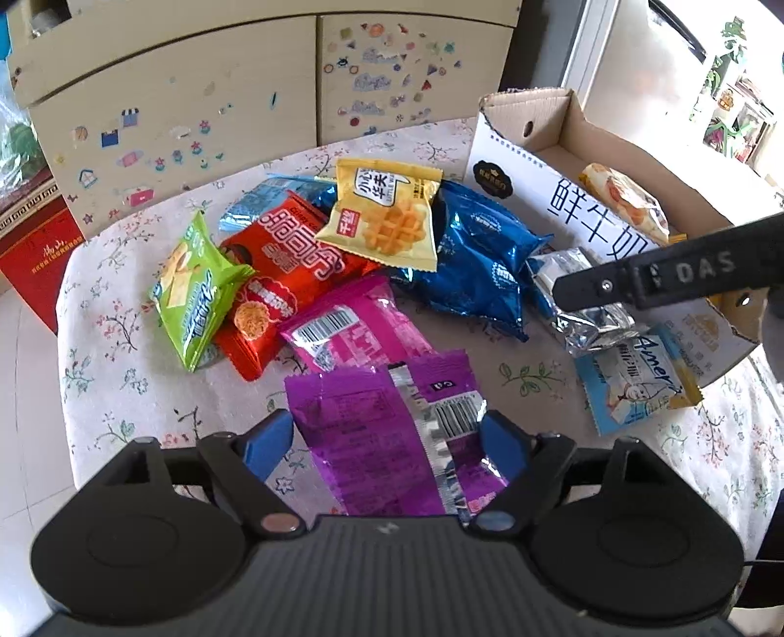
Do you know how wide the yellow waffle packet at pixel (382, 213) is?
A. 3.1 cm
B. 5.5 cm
B. 5.5 cm

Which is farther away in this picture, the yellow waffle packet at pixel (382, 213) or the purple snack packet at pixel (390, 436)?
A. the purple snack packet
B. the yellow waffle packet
B. the yellow waffle packet

